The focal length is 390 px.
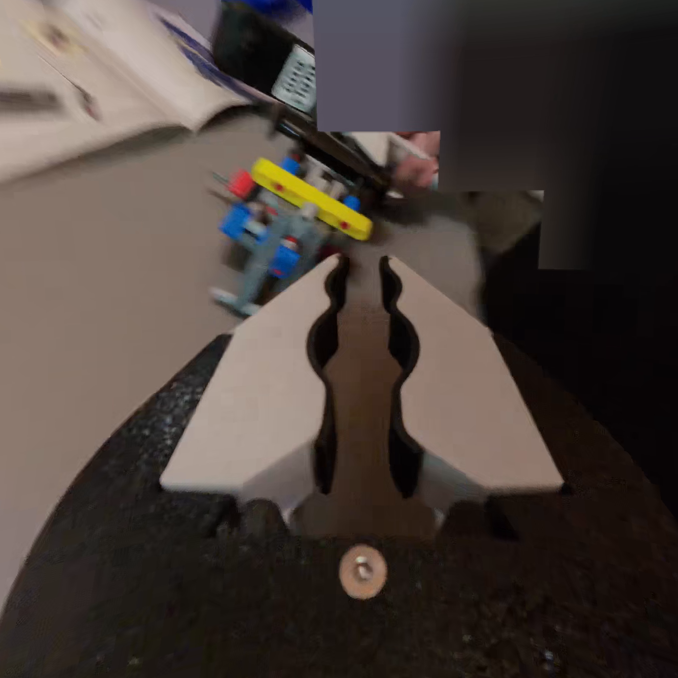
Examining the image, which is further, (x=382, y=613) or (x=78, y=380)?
(x=78, y=380)

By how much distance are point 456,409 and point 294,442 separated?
0.032m

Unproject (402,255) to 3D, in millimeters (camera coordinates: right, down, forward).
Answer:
(53, -69, 309)

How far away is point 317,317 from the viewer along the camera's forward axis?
102 mm

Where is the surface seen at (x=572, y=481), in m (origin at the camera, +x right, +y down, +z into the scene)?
(0.039, 0.023, 0.065)

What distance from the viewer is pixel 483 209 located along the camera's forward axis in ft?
1.745

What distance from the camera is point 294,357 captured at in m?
0.091

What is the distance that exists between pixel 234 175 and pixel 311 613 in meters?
0.252

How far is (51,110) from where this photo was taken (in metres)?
0.185

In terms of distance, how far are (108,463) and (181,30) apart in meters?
0.356

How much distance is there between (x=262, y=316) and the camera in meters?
0.104

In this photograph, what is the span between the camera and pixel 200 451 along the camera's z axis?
0.241 feet

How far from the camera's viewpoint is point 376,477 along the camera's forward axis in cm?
18.7

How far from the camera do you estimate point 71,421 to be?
0.139m

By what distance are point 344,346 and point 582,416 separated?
0.153 metres

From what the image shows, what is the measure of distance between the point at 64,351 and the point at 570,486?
16.0cm

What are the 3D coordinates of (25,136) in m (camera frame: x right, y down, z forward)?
(-0.136, -0.090, 0.174)

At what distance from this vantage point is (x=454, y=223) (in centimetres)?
40.2

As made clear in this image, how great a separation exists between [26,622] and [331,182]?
0.172 meters
